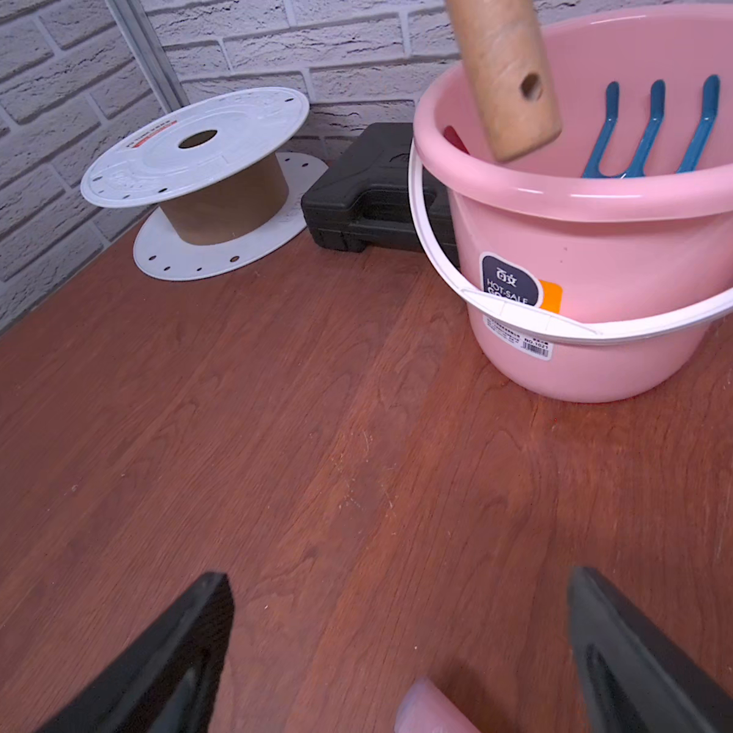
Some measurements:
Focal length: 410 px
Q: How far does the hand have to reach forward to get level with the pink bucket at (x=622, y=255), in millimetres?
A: 114
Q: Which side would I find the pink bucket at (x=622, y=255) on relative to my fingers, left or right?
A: right
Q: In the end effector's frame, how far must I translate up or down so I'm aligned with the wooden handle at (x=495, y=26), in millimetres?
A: up by 118
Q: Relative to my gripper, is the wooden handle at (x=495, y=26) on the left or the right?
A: right
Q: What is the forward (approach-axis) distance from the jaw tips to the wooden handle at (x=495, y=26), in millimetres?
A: 97
